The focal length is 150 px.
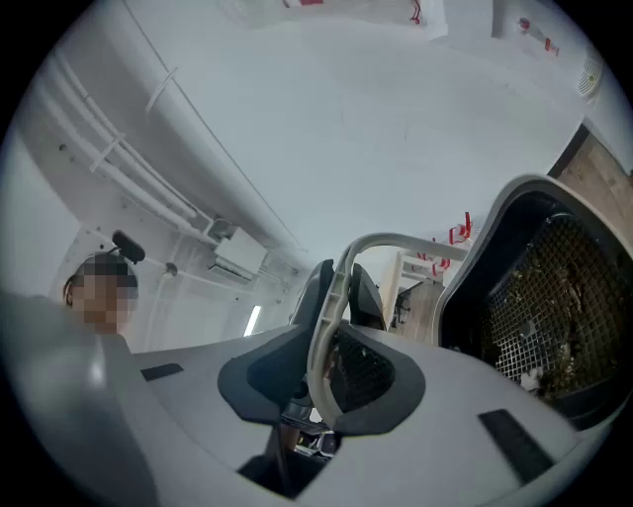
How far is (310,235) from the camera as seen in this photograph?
181.6 centimetres

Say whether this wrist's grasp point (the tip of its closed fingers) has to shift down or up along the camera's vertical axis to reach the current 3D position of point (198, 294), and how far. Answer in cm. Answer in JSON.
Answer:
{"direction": "down", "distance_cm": 63.3}

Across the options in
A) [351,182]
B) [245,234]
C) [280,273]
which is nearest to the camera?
[351,182]

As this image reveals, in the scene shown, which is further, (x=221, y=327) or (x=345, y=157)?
(x=221, y=327)

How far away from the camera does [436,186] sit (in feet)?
2.18

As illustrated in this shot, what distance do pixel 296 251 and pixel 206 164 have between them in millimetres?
1812

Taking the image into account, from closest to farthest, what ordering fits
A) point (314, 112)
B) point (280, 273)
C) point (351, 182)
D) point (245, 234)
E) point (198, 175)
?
point (314, 112)
point (351, 182)
point (198, 175)
point (245, 234)
point (280, 273)

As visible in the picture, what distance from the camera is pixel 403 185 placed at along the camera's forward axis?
2.493 feet

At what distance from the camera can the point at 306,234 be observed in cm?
182.5

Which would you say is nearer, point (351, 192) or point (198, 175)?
point (351, 192)

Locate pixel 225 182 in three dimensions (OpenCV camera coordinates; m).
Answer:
(-1.049, -0.752, 1.391)

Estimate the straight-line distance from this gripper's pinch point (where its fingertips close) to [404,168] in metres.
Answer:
0.86

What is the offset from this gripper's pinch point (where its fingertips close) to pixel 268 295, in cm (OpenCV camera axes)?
(-114.7, 92.6, 302.5)

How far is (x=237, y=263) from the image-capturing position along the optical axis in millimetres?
1972

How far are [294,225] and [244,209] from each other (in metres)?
0.75

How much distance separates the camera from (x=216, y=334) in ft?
7.32

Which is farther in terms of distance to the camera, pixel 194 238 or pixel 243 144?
pixel 194 238

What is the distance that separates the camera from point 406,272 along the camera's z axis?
1745 mm

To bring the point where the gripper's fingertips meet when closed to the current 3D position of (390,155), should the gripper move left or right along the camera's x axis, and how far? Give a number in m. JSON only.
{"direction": "right", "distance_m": 0.352}

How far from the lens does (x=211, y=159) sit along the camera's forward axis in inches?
42.43

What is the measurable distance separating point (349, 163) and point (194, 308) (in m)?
2.83

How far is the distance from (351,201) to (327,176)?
0.841 ft

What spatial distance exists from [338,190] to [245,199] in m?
1.16

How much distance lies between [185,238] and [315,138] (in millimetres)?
2060

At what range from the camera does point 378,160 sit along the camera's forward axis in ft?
2.24

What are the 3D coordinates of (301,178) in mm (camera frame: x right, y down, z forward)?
(-139, -516, 997)

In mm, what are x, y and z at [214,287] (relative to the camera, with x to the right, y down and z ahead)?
(-1794, 613, 2169)
